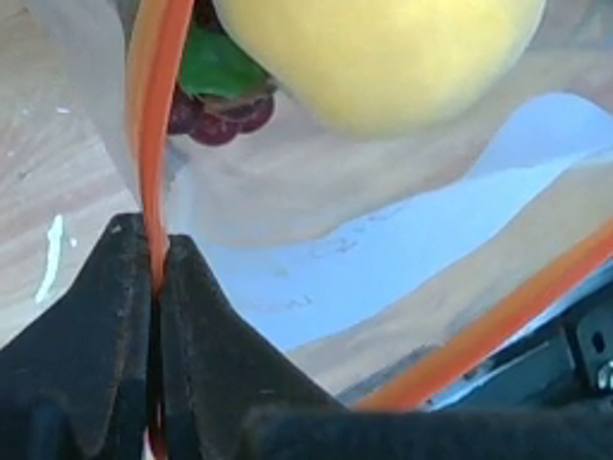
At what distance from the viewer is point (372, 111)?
0.213m

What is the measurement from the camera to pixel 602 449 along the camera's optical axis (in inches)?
1.47

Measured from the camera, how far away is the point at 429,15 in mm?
198

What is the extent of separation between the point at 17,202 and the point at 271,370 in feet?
0.870

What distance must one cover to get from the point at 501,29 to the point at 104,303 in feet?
0.426

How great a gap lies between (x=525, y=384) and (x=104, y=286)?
0.378 m

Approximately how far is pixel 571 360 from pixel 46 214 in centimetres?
26.5

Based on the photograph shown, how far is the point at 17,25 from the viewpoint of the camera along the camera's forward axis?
12.68 inches

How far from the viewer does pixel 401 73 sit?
0.205 m

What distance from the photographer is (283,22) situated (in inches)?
8.00

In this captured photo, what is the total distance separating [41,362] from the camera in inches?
3.48

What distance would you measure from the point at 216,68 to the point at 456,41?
61mm

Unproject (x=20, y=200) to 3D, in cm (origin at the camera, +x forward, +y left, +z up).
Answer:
(33.6, 10.5, 1.1)

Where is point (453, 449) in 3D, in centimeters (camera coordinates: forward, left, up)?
(3.6, -0.5, -0.8)

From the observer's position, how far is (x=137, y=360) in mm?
95

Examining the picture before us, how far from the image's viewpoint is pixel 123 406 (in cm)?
8.1

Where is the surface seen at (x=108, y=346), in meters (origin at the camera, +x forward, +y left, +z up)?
(0.094, 0.020, -0.012)
